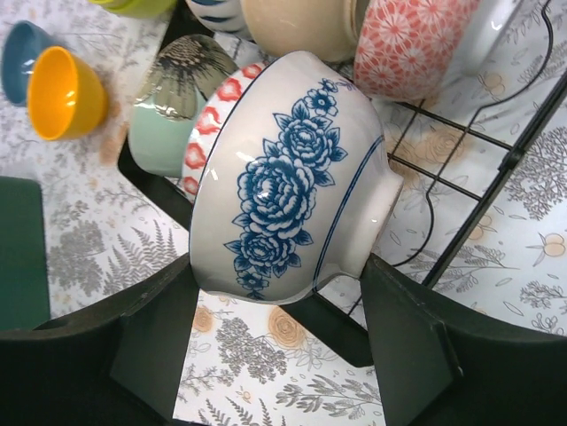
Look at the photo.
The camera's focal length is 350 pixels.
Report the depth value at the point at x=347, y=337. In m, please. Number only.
0.25
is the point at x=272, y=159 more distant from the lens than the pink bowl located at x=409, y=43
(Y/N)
N
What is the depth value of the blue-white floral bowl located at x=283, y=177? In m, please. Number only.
0.11
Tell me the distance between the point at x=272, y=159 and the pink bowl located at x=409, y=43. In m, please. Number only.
0.11
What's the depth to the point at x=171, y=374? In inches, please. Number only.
4
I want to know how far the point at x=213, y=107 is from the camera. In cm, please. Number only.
21
